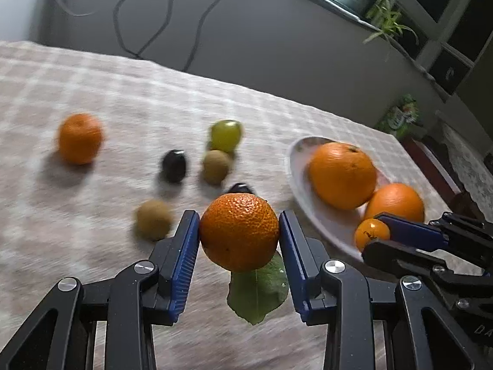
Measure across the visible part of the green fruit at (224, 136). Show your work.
Physical size ≈ 3.1 cm
Opposite edges: (210, 136), (242, 136)
Size in the image = 242 − 210 = 32 px
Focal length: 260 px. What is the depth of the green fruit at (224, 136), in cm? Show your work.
Depth = focal length × physical size ÷ size in the image = 260 × 3.1 ÷ 32 = 25.2 cm
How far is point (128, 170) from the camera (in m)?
0.198
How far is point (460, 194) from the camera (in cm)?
76.0
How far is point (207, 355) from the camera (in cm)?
11.7
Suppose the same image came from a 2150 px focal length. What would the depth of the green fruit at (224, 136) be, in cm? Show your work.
Depth = focal length × physical size ÷ size in the image = 2150 × 3.1 ÷ 32 = 208.3 cm
